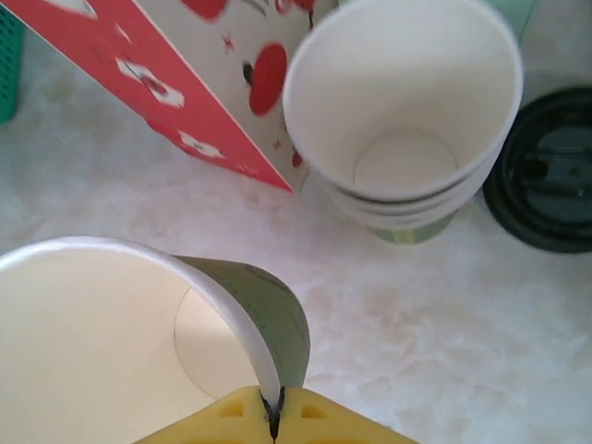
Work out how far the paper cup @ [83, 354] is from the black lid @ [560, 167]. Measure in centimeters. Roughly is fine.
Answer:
The distance from the paper cup @ [83, 354] to the black lid @ [560, 167] is 27 centimetres.
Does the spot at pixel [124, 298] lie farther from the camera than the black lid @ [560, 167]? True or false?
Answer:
false
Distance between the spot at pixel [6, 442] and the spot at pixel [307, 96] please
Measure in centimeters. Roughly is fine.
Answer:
A string stretched from the spot at pixel [6, 442] to the spot at pixel [307, 96] would measure 17 centimetres.
